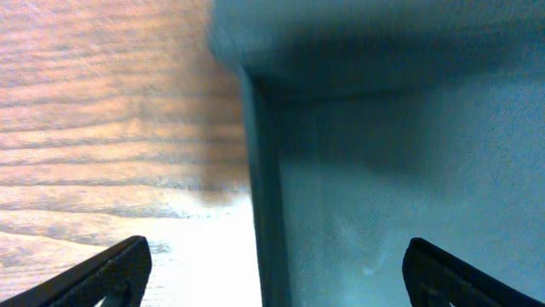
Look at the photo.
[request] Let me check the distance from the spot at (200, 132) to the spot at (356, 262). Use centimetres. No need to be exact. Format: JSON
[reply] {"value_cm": 10}
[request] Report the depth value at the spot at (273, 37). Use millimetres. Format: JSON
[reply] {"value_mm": 128}
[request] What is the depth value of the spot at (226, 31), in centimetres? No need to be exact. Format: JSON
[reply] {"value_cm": 13}
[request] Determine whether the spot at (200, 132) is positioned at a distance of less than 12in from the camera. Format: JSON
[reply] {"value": true}
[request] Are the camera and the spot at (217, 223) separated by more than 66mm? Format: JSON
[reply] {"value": true}
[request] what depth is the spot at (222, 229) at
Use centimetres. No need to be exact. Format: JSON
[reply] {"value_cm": 14}
